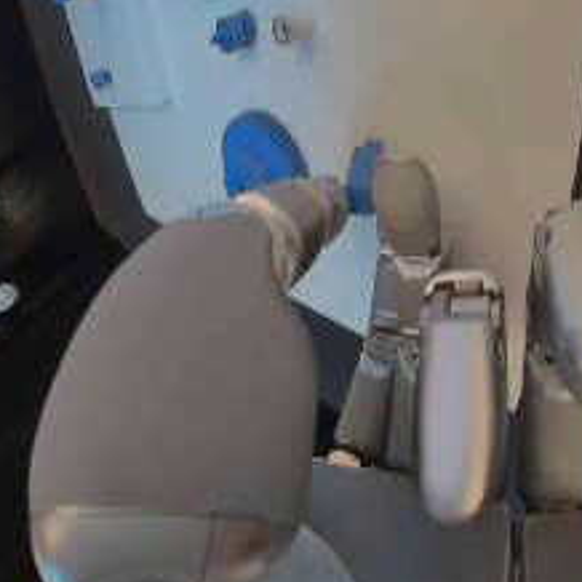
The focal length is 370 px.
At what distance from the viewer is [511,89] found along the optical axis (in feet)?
0.29

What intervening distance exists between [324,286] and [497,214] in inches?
4.63

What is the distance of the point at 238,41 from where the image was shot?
0.484ft

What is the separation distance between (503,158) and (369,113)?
0.05 meters

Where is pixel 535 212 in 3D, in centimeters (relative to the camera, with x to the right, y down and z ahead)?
(8.2, -2.0, 10.3)

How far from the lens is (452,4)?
88 millimetres

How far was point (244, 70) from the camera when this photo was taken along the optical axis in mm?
169

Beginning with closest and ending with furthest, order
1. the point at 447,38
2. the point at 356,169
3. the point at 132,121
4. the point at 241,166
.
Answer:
the point at 447,38 < the point at 356,169 < the point at 241,166 < the point at 132,121

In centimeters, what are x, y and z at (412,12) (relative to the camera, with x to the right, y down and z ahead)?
(3.8, -7.2, 9.8)

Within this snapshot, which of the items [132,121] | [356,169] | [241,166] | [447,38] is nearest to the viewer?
[447,38]

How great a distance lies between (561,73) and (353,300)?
0.474 ft

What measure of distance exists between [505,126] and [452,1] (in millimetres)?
36

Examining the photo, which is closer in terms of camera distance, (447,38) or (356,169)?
(447,38)

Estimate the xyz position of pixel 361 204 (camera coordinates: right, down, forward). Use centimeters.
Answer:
(2.6, -2.6, 13.1)

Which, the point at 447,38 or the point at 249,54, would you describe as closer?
the point at 447,38

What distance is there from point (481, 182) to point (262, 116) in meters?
0.11

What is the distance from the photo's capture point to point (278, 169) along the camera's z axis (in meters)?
0.17

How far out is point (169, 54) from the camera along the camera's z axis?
204 millimetres

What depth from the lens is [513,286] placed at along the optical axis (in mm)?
124

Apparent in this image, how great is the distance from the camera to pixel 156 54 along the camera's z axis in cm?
20.9

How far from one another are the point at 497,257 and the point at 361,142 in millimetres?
66

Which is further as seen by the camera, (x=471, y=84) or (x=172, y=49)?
(x=172, y=49)

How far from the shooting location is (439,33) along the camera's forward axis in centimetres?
9.6
